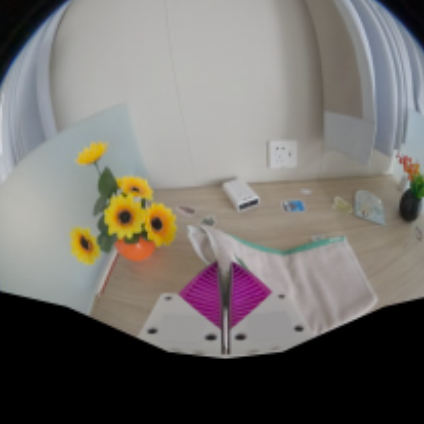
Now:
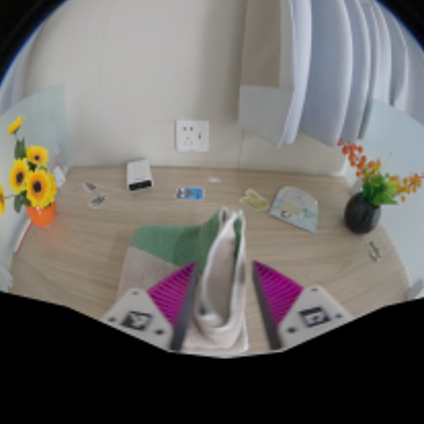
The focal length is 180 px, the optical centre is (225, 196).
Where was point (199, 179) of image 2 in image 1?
[294, 192]
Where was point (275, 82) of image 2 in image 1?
[358, 114]
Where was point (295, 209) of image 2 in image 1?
[370, 209]
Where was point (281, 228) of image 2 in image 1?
[365, 225]
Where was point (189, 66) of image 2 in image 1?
[276, 91]
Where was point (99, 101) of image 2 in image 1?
[182, 124]
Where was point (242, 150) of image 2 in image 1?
[322, 162]
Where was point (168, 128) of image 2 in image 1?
[261, 148]
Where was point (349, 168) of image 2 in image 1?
[396, 168]
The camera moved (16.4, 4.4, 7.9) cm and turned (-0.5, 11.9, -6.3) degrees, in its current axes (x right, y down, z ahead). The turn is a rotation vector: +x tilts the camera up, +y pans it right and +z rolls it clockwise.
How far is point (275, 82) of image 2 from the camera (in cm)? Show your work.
Same point in image 1: (358, 114)
Lens distortion: too large to triangulate
Estimated depth: about 25.5 cm
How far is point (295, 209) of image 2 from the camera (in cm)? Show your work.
Same point in image 1: (370, 209)
Lens distortion: too large to triangulate
Estimated depth: about 39.5 cm
